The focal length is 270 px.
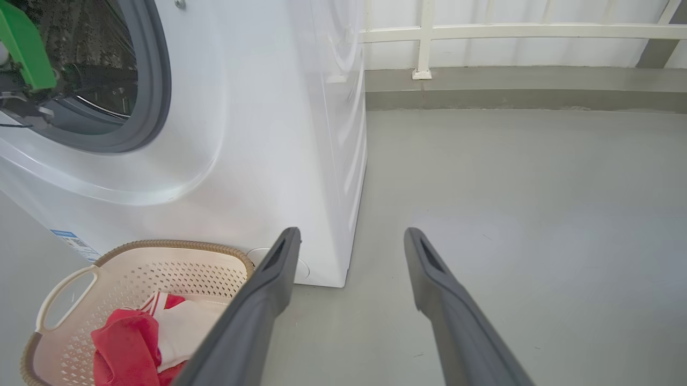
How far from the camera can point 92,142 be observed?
324mm

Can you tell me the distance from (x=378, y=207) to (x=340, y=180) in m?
0.25

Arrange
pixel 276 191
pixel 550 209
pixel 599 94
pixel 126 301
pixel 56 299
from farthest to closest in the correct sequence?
pixel 599 94 → pixel 550 209 → pixel 126 301 → pixel 56 299 → pixel 276 191

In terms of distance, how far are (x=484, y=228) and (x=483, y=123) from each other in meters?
0.41

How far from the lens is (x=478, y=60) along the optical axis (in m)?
0.92

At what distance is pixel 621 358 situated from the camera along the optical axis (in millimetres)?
329

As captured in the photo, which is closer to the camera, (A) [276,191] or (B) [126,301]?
(A) [276,191]

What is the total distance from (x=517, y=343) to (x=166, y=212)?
1.744ft

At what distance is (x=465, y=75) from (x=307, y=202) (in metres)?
0.87

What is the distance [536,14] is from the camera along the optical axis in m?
0.78

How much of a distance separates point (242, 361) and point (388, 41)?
101.2cm

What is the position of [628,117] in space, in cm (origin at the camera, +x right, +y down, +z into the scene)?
(83.5, -21.6, 71.8)

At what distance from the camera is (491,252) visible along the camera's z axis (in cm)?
47.3

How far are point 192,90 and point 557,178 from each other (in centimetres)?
72.0

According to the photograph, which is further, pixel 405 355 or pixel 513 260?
pixel 513 260

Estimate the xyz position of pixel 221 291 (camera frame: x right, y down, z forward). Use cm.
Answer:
(-21.0, 17.7, 45.5)

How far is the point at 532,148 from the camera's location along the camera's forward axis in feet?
2.19

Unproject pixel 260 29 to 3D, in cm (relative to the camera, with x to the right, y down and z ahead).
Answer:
(-5.8, -11.5, 18.2)

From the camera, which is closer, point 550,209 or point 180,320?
point 180,320

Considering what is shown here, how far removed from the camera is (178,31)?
0.684 ft

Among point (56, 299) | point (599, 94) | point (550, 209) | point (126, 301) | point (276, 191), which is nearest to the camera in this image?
point (276, 191)

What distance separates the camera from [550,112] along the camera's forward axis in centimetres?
77.5

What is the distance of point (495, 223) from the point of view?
517 mm
